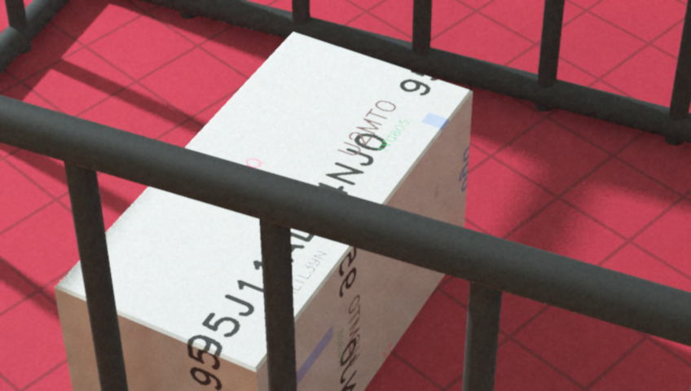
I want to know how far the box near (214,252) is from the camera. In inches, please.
17.8
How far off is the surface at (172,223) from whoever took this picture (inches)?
18.1
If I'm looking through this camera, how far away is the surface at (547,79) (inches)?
23.4
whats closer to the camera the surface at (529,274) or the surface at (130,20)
surface at (529,274)
